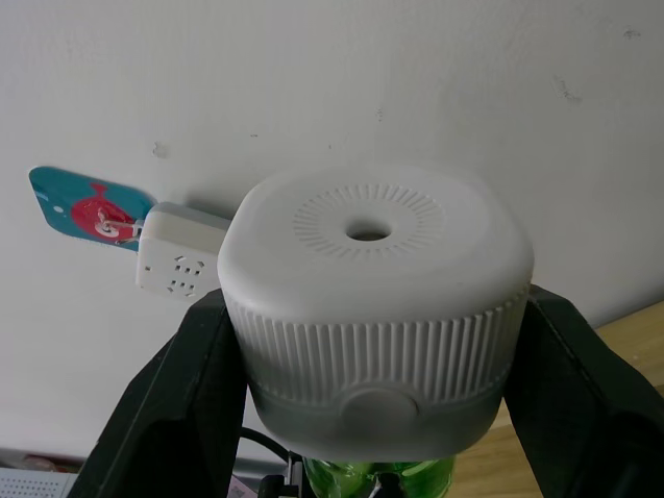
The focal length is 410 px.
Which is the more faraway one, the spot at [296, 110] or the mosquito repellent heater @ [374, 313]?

the spot at [296, 110]

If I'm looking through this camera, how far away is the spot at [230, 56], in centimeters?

about 19.9 centimeters

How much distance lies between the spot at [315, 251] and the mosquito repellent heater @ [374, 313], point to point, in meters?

about 0.017 meters

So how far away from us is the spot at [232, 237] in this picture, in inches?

about 3.0 inches

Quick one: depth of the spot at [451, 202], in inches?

about 3.2 inches

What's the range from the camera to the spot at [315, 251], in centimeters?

about 7.1 centimeters

